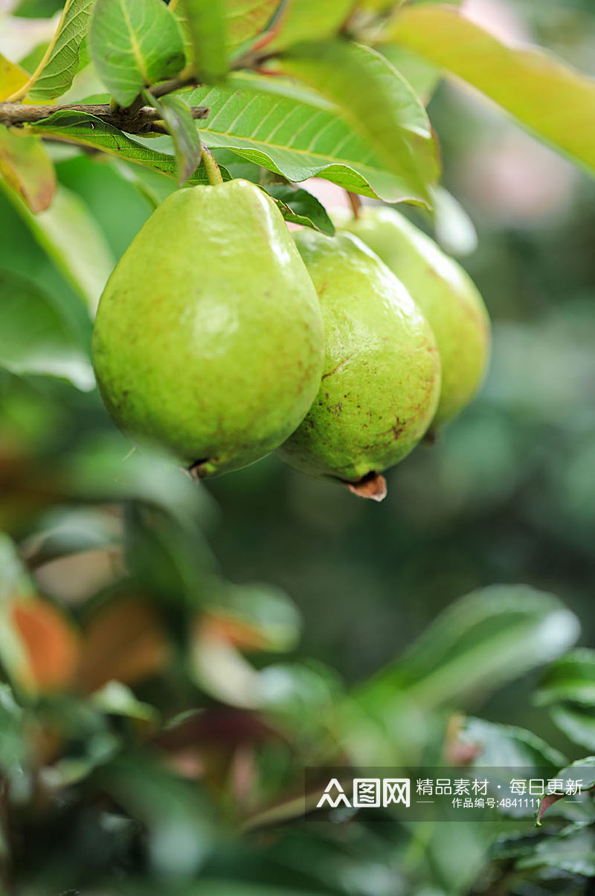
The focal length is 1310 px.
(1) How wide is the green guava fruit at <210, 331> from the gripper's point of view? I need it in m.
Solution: 0.069 m
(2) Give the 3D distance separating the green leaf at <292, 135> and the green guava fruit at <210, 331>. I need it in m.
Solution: 0.088 m
